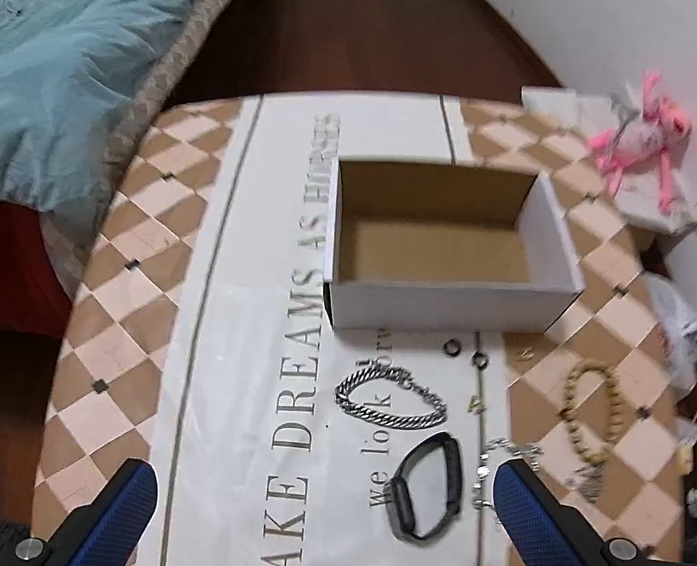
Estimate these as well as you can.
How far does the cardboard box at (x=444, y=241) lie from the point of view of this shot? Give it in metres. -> about 0.363 metres
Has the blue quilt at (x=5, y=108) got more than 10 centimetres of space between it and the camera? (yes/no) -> yes
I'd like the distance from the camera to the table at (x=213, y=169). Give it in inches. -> about 16.6 inches
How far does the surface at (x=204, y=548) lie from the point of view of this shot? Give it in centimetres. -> about 22.9 centimetres
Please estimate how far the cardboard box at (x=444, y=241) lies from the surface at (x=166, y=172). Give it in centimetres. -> about 30.8 centimetres
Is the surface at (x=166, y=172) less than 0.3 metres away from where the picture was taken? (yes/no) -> no
